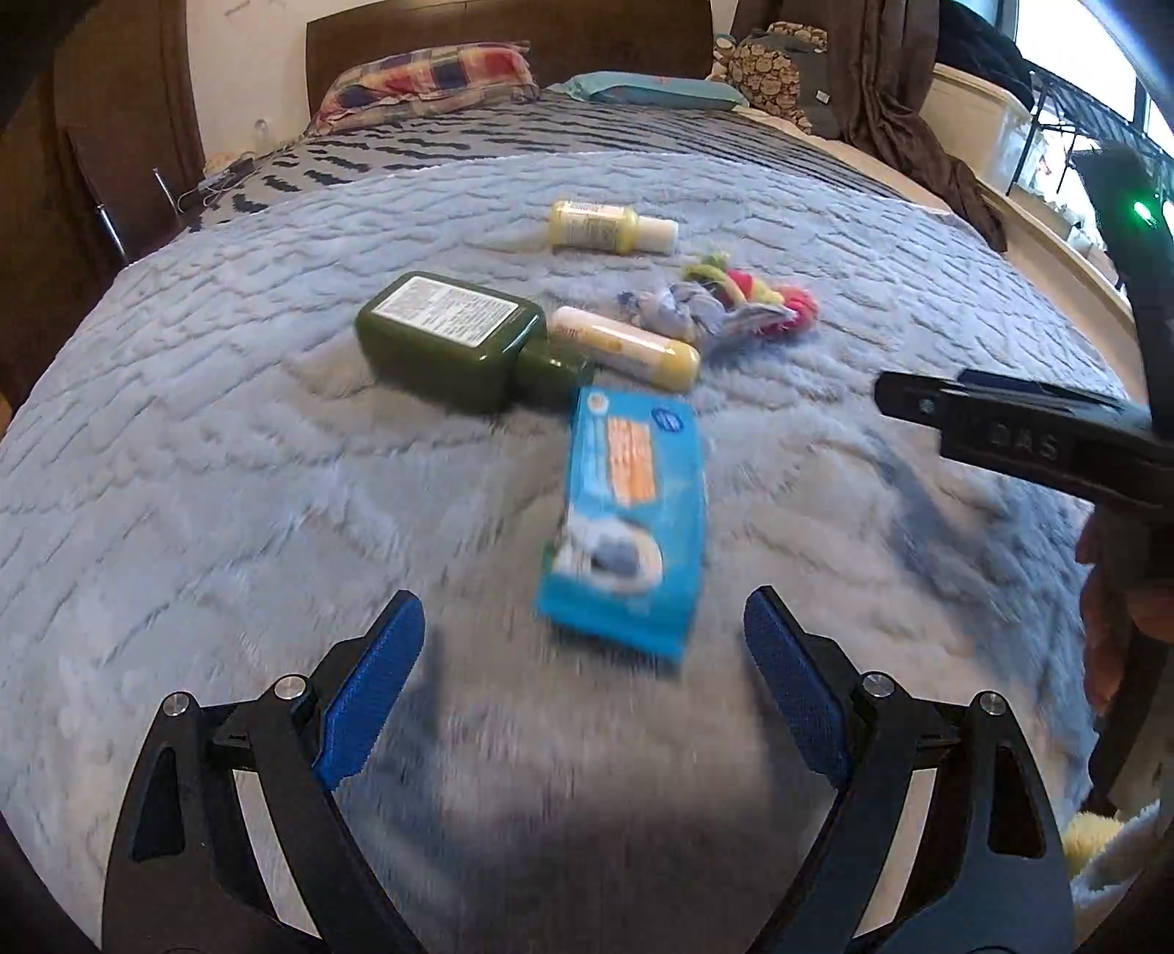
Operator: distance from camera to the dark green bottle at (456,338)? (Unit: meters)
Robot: 0.164
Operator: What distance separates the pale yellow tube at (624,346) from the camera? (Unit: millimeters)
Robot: 183
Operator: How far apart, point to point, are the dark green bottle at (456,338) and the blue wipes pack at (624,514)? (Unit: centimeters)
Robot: 9.5
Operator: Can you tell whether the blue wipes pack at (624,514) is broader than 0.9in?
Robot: Yep
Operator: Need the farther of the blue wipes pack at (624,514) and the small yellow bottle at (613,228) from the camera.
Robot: small yellow bottle
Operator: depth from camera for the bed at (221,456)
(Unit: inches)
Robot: 6.0
